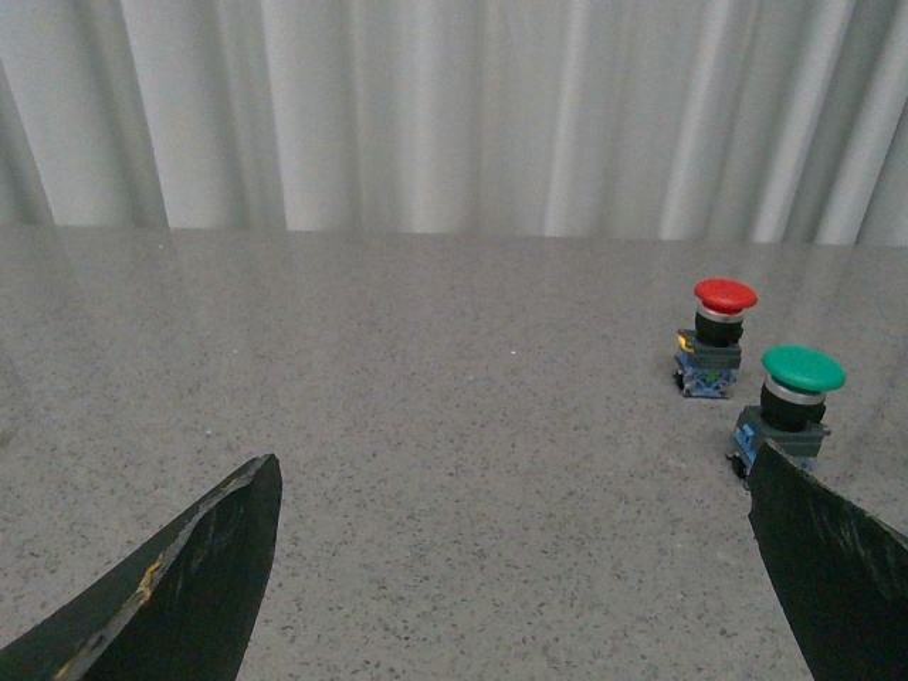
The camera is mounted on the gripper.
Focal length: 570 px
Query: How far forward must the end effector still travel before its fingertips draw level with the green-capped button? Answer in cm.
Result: 16.2 cm.
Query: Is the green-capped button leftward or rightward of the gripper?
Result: Right.
